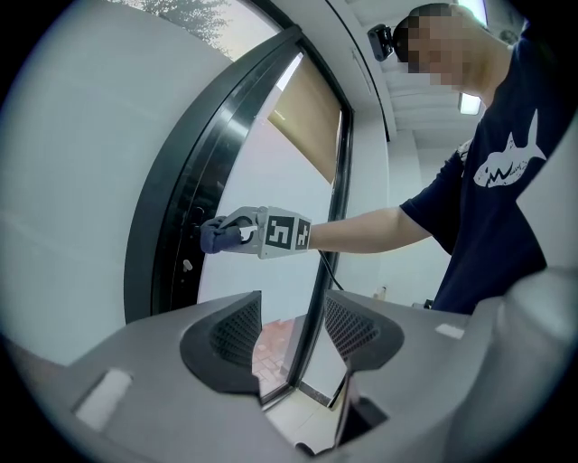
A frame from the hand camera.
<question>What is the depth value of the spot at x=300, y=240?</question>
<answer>0.215 m</answer>
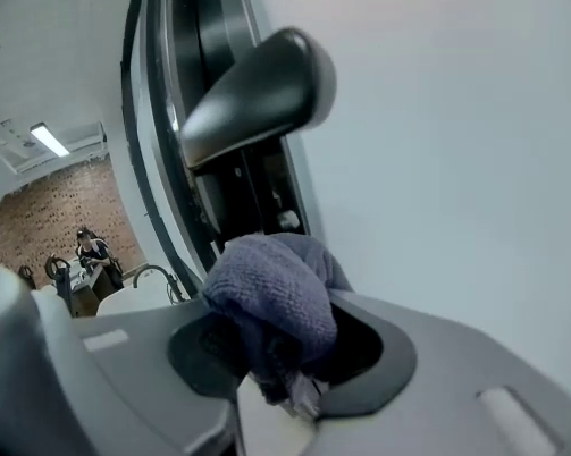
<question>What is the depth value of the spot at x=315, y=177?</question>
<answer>0.123 m</answer>
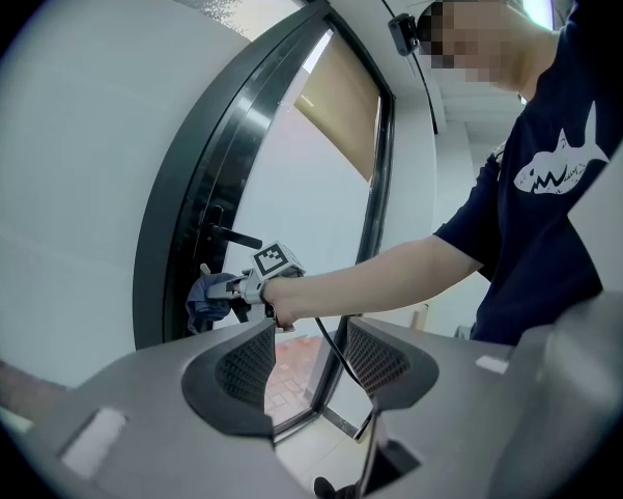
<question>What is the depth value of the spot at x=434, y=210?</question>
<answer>0.765 m</answer>
